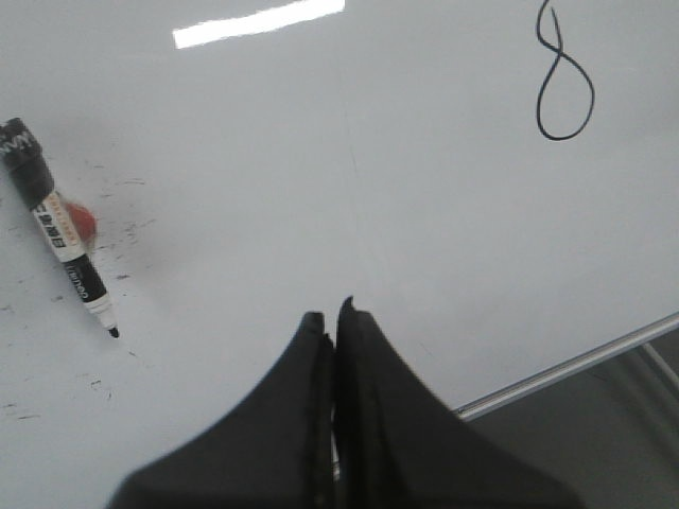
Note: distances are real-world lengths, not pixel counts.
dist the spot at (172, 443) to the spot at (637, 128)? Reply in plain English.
distance from the spot at (172, 443) to the spot at (637, 128) is roughly 17.6 inches

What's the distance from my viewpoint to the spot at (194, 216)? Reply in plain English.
In camera coordinates, the spot at (194, 216) has a depth of 13.6 inches.

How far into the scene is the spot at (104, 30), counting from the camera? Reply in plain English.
In this image, the depth of the spot at (104, 30) is roughly 11.7 inches.

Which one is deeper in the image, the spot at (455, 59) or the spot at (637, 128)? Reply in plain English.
For the spot at (637, 128) versus the spot at (455, 59), the deeper object is the spot at (637, 128).

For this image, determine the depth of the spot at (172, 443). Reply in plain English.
In this image, the depth of the spot at (172, 443) is roughly 15.3 inches.

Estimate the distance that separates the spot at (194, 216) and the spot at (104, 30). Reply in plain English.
The segment joining the spot at (194, 216) and the spot at (104, 30) has a length of 4.7 inches.

